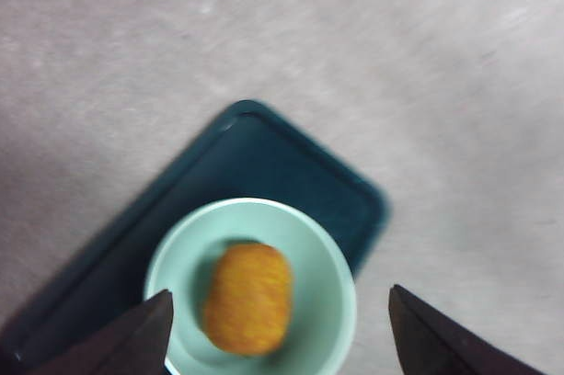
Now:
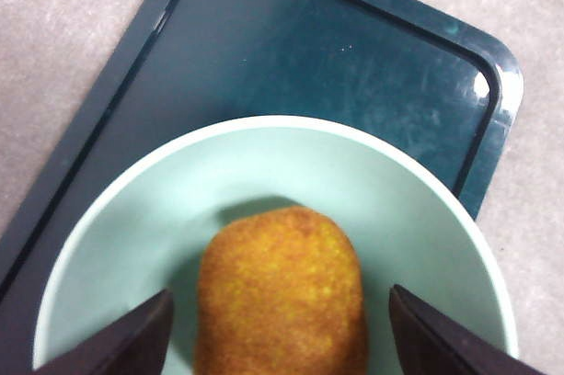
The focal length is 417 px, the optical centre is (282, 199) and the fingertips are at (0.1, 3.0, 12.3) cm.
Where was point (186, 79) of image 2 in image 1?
[219, 175]
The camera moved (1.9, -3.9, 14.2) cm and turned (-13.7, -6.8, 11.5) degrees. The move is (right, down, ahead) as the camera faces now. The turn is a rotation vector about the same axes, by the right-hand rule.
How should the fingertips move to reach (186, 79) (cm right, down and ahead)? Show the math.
Match in image 1: (219, 175)
Lens distortion: small
With the camera's turn undone = (219, 175) rotated by (13.7, 6.8, -11.5) degrees = (254, 82)
Parallax in x = 254 − 186 = 68 px
Pixels from centre = 254 − 282 = -28 px
Depth = (focal length × move right − pixels from centre × move ahead) / parallax = (417 × 1.9 − (-28) × 14.2) / 68 = (792.3 − (-397.6)) / 68 = 1189.9 / 68 = 17.5 cm
Right of the camera = (x − centre x) × depth / focal length = (186 − 282) × 17.5 / 417 = -4.0 cm
Down from the camera = (y − centre y) × depth / focal length = (79 − 199) × 17.5 / 417 = -5.0 cm
Offset = (right, down, depth) − fingertips = (-4.0, -5.0, 17.5) − (0.1, 3.0, 12.3) = (-4.1, -8.0, 5.2) cm
Would closing now pinch that exact spot? no
